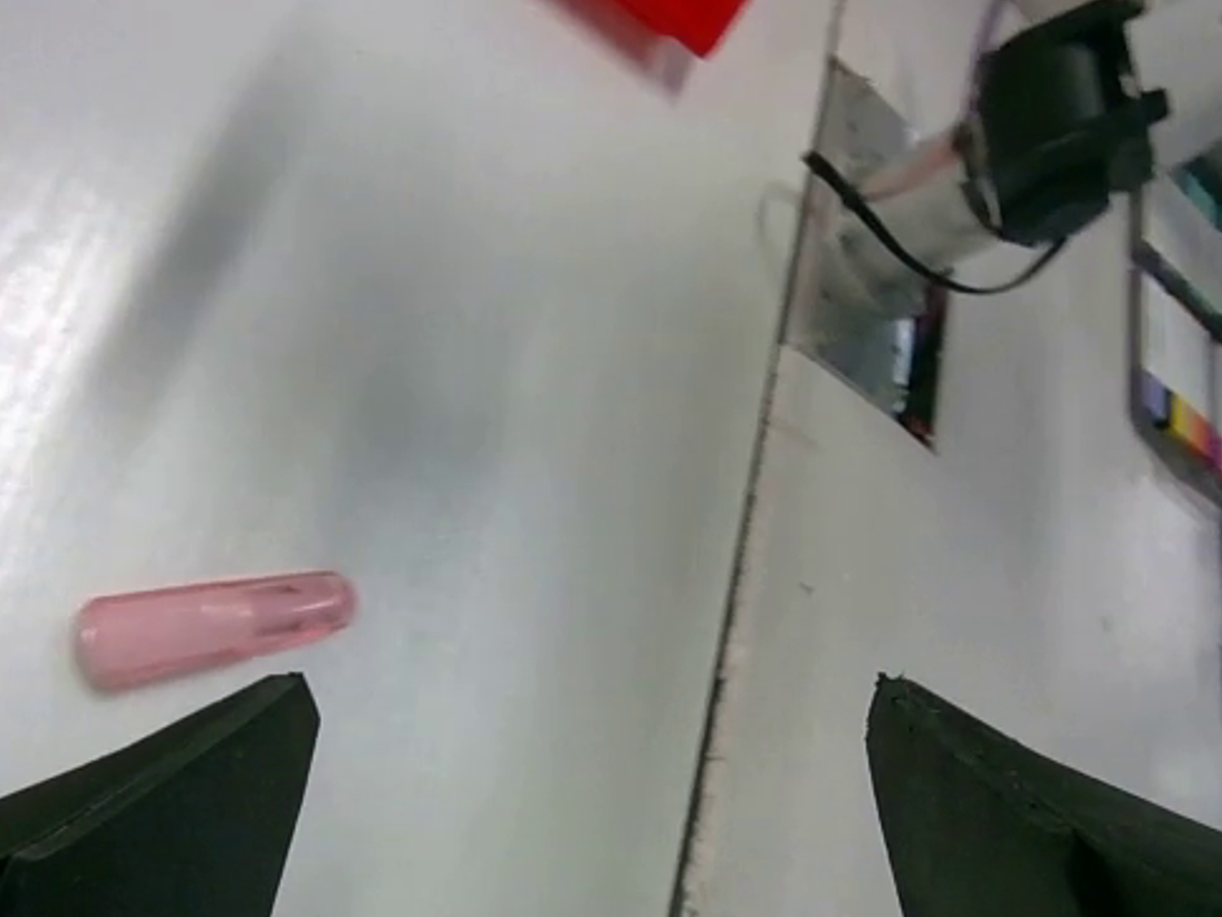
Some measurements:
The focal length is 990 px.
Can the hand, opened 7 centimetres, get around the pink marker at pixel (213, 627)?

Yes.

